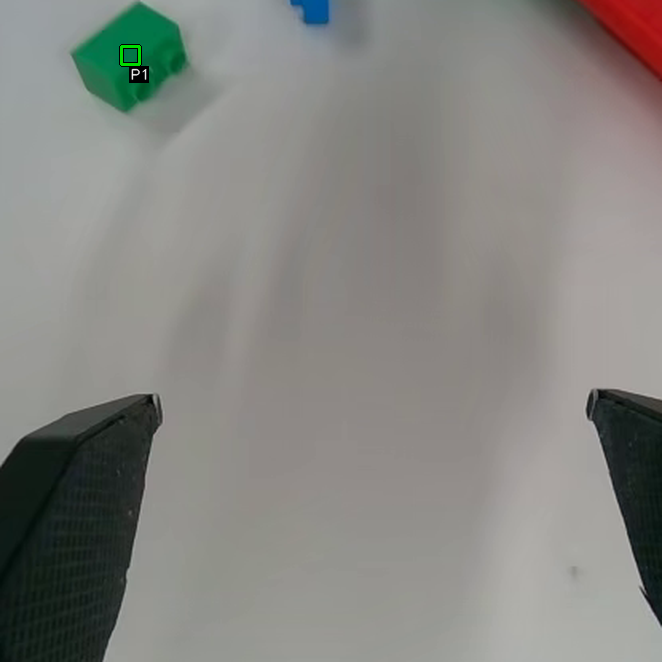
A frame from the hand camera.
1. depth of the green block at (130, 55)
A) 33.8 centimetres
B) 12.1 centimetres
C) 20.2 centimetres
C
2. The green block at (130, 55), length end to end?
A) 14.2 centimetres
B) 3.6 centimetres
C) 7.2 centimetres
B
